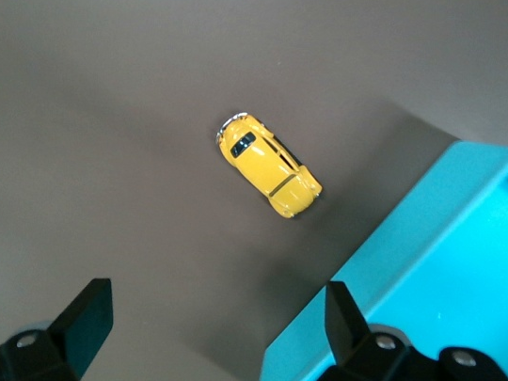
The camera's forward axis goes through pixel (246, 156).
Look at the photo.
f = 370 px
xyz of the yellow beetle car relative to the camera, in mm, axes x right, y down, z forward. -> (3, -10, 317)
